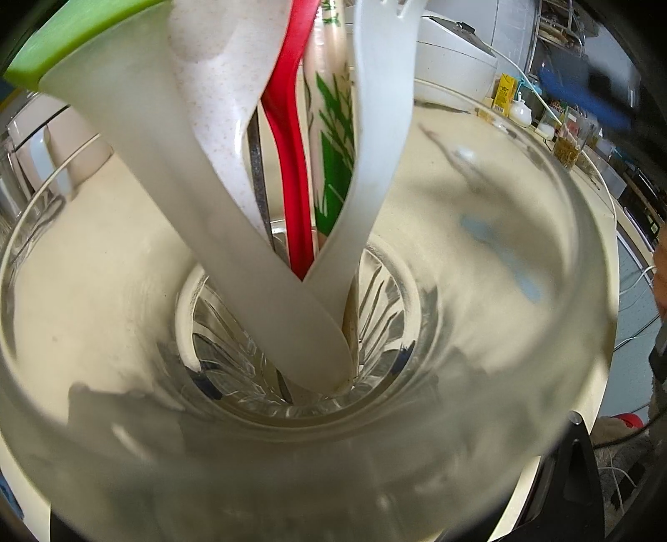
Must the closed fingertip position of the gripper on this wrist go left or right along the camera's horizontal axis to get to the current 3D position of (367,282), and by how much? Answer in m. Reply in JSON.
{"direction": "right", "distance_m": 0.023}

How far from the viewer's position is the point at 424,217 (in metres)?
0.178

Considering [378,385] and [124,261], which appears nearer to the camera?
[378,385]

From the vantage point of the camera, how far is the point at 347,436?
0.095m

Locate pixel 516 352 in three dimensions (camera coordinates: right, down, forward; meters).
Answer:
(0.110, 0.041, 0.115)

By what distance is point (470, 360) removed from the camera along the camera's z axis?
11.5 cm

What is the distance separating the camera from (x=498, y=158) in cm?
26.8

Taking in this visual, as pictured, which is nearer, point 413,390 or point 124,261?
point 413,390

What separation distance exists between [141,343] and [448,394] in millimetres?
165

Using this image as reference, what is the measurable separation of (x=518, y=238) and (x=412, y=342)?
0.483 feet

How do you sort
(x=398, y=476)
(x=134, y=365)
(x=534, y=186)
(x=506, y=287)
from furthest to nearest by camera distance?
1. (x=534, y=186)
2. (x=506, y=287)
3. (x=134, y=365)
4. (x=398, y=476)

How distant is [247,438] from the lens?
93mm

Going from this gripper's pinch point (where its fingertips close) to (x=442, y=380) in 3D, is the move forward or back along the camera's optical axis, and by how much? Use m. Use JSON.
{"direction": "back", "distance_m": 0.022}

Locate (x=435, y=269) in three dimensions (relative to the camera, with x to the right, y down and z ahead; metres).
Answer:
(0.067, -0.008, 0.149)

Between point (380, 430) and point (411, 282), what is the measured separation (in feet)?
0.271

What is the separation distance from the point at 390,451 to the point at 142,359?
0.134 m

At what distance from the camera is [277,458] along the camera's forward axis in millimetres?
88

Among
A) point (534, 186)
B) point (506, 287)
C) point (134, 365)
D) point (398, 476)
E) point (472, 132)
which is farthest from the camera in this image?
point (472, 132)

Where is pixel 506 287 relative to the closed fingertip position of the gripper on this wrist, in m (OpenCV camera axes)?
(0.121, -0.031, 0.011)

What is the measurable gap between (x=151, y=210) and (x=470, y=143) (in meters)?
0.395

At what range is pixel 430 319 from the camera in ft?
0.424

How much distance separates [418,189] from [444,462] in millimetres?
199

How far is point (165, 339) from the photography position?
0.388ft

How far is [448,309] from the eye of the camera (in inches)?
5.21

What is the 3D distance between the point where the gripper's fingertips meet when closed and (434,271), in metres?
0.080

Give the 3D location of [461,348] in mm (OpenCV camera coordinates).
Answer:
(71, 35, 119)
